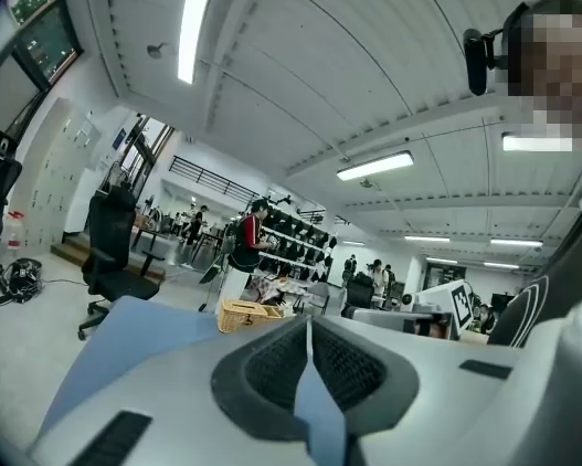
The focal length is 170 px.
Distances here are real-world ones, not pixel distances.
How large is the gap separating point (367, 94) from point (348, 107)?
0.300m

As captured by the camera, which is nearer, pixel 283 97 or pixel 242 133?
pixel 283 97

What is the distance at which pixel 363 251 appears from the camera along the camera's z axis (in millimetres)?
4948

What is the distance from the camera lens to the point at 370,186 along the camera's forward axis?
2.472m

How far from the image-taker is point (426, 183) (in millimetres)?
2271

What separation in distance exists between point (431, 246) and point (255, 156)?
537.0cm

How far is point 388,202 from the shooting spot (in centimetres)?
337.5

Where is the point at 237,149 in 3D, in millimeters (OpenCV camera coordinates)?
(-1143, -1758, 3268)

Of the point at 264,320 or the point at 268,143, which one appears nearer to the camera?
the point at 264,320

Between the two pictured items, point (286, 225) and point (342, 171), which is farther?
point (286, 225)

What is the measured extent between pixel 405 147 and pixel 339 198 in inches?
92.59

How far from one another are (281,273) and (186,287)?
173.2 cm

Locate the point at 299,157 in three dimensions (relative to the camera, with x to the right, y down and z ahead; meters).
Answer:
(0.155, -1.475, 3.068)

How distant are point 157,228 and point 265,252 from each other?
2128 millimetres

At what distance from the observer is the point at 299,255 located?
10.809 feet

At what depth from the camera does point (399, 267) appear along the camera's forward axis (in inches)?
161.69

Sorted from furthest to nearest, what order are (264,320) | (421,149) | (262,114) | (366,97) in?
(262,114), (421,149), (366,97), (264,320)

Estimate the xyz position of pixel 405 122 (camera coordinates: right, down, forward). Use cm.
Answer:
(127.0, -126.9, 141.4)

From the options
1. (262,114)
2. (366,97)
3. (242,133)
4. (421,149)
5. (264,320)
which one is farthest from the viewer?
(242,133)

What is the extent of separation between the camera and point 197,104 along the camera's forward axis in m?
2.177

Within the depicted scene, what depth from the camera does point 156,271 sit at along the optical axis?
2.362 meters

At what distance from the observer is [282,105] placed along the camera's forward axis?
194.0 cm

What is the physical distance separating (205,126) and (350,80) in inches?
98.15
